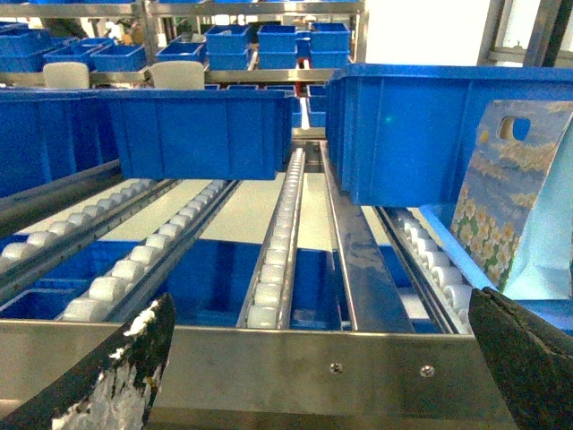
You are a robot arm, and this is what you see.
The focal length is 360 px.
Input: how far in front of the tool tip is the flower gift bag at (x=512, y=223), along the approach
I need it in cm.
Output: 16.8
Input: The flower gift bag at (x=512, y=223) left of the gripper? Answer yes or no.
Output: no
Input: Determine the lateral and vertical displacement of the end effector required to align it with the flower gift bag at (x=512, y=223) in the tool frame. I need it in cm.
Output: right by 16.6; down by 7.5
